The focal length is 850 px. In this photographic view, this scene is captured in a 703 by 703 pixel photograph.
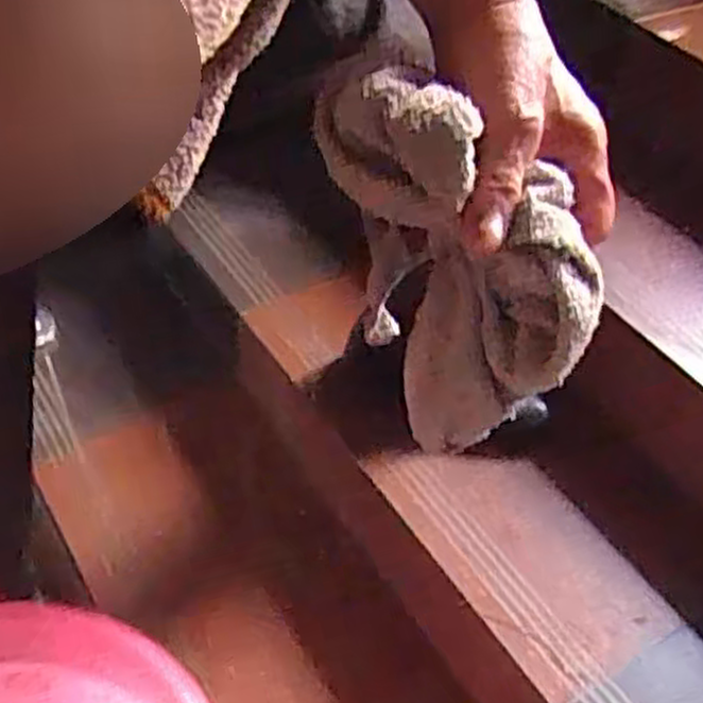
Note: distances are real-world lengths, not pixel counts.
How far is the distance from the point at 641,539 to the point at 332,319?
0.450m

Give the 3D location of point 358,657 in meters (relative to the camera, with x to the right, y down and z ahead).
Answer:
(0.008, 0.348, 0.953)

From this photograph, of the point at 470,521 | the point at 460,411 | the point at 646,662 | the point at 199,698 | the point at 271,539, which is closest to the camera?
the point at 460,411

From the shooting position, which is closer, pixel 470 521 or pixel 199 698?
pixel 199 698

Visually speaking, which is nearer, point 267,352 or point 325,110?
point 325,110

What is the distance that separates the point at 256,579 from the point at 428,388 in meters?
0.584

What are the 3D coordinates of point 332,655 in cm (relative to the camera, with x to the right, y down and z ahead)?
(-2.1, 34.6, 95.3)

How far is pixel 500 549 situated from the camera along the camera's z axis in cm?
85.9

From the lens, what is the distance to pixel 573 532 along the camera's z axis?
0.873m

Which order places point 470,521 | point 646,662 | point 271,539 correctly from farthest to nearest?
point 271,539 → point 470,521 → point 646,662

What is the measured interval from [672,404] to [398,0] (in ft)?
1.855

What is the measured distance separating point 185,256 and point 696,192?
69.2 centimetres

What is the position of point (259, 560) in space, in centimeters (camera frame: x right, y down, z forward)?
(-10.9, 24.7, 99.7)

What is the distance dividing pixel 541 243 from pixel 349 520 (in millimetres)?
682

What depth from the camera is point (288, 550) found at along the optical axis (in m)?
1.008

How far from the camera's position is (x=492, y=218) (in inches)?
15.17

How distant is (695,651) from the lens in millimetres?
788

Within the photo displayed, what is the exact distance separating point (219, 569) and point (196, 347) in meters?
0.302

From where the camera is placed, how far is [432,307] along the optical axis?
45.4 cm

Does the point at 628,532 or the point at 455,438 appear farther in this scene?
the point at 628,532

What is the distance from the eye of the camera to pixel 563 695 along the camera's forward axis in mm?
759

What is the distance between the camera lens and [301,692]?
89.8 centimetres

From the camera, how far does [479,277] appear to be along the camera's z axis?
421mm
